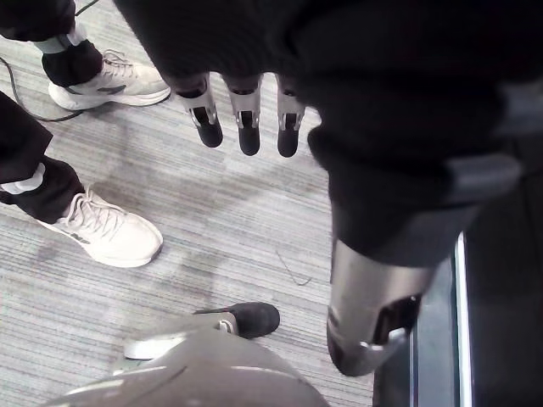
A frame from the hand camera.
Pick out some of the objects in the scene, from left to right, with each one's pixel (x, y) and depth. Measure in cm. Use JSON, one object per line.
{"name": "white sneaker", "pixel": [114, 236], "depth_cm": 48.2}
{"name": "white sneaker", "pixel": [121, 80], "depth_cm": 61.4}
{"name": "black shoe", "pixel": [254, 320], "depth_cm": 51.3}

